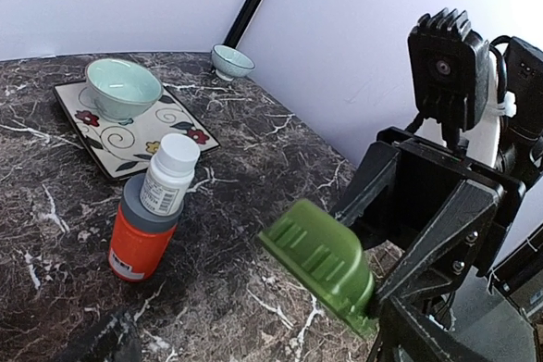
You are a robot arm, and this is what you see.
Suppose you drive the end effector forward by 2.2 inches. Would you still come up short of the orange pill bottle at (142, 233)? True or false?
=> True.
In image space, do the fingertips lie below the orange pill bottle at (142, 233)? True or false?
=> True.
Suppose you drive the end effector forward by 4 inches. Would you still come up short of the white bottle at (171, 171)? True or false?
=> True.
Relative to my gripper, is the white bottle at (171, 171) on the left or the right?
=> left
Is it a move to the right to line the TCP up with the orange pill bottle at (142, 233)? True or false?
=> False.
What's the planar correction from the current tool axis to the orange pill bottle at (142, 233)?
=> Left 3.6 inches / down 2.6 inches.
